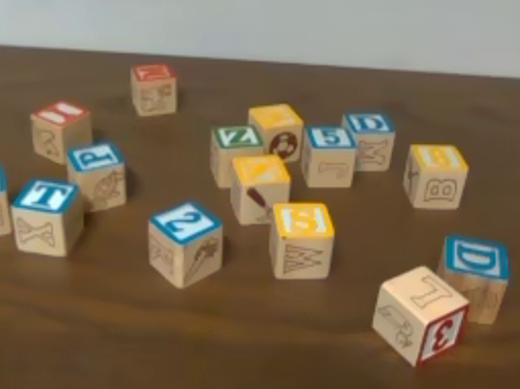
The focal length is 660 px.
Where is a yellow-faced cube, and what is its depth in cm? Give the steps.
Location: (437, 163)
Edge pixels: (436, 145), (436, 208)
Apparent size = 208 - 145 = 63 px
Physical size ≈ 4.0 cm
Depth = focal length × physical size / apparent size = 660 × 4.0 / 63 = 41.9 cm
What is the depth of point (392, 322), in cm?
31.4
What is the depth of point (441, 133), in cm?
51.0
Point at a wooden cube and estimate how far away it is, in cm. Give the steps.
Location: (419, 322)
Edge pixels: (386, 281), (451, 346)
Apparent size = √((451 - 386)² + (346 - 281)²) = 92 px
Physical size ≈ 4.5 cm
Depth = focal length × physical size / apparent size = 660 × 4.5 / 92 = 32.3 cm
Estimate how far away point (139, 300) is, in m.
0.34
